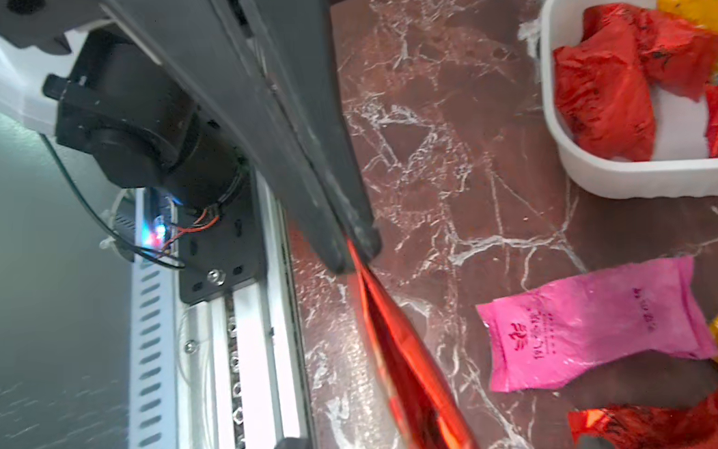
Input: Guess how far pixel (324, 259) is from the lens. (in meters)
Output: 0.099m, roughly.
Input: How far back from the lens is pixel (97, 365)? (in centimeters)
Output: The camera is 41.6cm from pixel (97, 365).
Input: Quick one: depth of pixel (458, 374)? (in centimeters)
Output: The camera is 30.6cm from pixel (458, 374).
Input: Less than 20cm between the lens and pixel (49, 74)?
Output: no
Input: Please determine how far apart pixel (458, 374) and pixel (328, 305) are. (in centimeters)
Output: Approximately 11.0cm.
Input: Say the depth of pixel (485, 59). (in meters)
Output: Pixel (485, 59) sits about 0.389m away.
